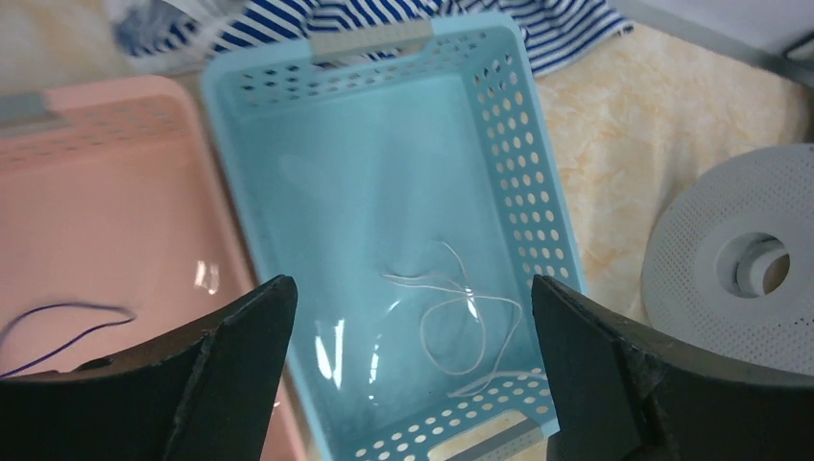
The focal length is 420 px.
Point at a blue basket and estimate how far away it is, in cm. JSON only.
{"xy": [385, 154], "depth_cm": 34.2}
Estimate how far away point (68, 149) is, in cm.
25.7
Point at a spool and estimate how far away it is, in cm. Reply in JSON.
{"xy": [728, 273], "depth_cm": 35.5}
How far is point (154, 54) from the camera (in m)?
0.28
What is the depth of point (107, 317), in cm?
28.0
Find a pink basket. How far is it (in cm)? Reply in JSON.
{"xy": [120, 234], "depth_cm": 28.3}
